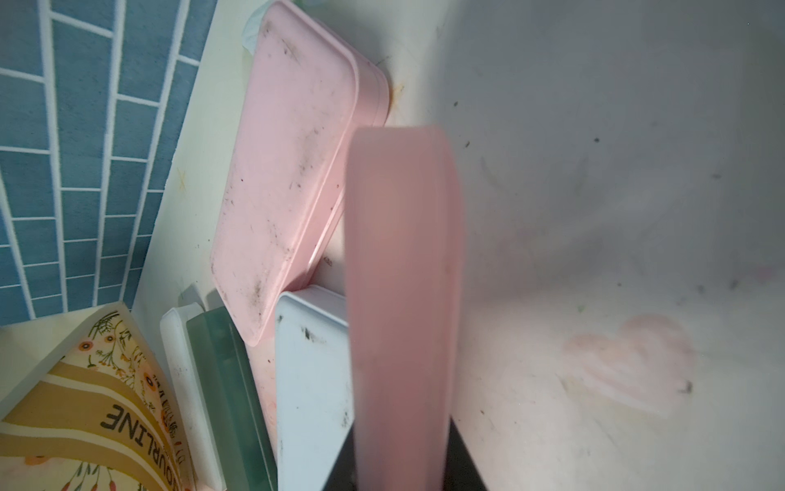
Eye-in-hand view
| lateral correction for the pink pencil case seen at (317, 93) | Left |
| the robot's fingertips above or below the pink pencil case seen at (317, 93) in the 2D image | Below |
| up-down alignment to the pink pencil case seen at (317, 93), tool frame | 9.3 centimeters up |
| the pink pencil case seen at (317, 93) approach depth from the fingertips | 8.8 centimeters |
